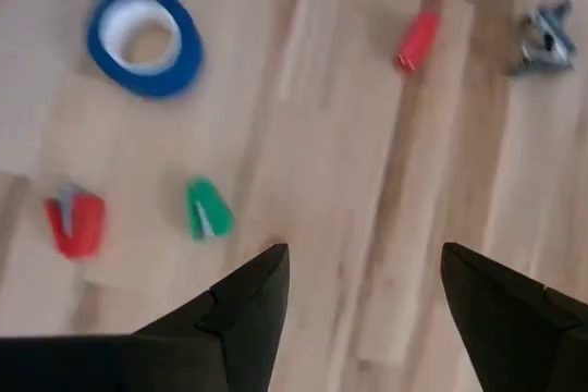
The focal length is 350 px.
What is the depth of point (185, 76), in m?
0.228
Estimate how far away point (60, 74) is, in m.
0.225
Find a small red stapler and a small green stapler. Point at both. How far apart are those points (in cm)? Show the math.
Small red stapler: at (76, 224), depth ≈ 21.0 cm
Small green stapler: at (209, 209), depth ≈ 22.1 cm
Difference in the image plane ≈ 7.7 cm
Depth difference = 22.1 - 21.0 = 1.1 cm
Total distance = √(difference in the image plane² + depth difference²) = √(7.7² + 1.1²) = 7.8 cm
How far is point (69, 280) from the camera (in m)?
0.223
